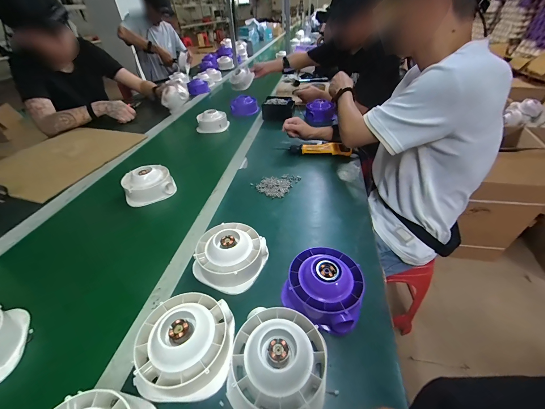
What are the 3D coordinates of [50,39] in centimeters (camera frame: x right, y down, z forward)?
(-98.2, -72.8, 103.8)

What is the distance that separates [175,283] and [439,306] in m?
1.102

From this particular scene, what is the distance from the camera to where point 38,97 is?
1.018m

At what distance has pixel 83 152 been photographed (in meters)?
0.854

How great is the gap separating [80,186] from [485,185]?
1.559 m

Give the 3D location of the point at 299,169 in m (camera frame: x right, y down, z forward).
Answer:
(0.085, -0.111, 0.755)

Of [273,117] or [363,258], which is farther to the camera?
[273,117]

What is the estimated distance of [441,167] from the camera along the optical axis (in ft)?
2.014

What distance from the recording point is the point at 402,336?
3.349ft

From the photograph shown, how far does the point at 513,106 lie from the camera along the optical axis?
1619mm

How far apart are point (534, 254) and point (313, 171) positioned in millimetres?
1335

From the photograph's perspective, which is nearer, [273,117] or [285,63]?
[273,117]

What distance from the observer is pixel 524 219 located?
3.608 ft

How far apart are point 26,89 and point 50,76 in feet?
0.407

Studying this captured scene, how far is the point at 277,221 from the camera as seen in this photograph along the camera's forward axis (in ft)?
1.933

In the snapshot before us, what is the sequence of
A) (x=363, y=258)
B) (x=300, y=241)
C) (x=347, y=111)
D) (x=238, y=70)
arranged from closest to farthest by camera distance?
(x=363, y=258), (x=300, y=241), (x=347, y=111), (x=238, y=70)

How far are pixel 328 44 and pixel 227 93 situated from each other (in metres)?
0.757

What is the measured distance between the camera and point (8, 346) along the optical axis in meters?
0.368

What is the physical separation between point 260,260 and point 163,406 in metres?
0.262

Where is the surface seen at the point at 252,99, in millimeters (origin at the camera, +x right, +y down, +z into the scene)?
(-99, -525, 1179)

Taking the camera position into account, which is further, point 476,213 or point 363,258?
point 476,213

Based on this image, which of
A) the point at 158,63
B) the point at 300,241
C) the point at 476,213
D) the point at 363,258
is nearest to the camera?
the point at 363,258

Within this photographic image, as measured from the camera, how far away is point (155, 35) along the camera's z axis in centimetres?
171.5
